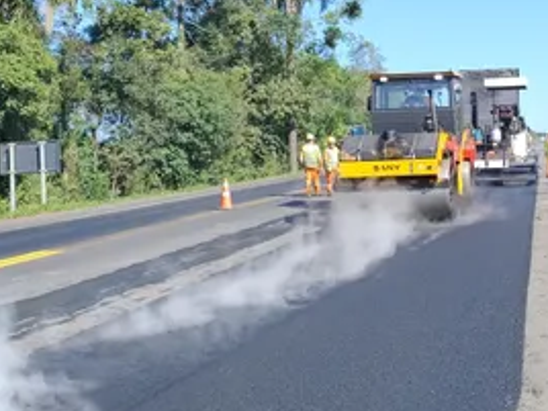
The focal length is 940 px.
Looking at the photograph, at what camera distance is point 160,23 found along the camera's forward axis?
38542mm

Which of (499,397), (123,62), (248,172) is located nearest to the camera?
(499,397)

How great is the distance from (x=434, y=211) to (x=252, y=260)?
641 cm

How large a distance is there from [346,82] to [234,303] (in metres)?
45.1

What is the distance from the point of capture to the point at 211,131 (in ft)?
118

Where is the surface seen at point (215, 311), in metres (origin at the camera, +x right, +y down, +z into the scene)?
(-0.54, 1.03, 9.37)

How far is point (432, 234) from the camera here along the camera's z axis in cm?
1571

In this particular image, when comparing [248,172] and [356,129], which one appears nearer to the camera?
[356,129]

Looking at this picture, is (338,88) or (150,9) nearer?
(150,9)

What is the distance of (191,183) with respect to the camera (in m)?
35.5

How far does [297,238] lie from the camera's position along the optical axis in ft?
51.4

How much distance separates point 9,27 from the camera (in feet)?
82.6

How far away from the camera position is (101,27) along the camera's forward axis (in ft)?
122

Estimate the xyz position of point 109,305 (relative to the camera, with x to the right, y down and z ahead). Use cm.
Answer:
(-163, 100, 984)

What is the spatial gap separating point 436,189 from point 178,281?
323 inches

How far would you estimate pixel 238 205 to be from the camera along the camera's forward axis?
77.7 ft

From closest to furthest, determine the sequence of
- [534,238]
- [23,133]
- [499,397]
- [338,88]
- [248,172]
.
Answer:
[499,397]
[534,238]
[23,133]
[248,172]
[338,88]

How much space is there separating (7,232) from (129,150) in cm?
1332

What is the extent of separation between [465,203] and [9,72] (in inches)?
480

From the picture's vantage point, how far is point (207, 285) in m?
11.0

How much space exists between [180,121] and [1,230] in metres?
14.3

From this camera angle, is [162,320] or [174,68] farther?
[174,68]

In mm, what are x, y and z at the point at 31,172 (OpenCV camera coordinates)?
(-6176, -888, 25207)
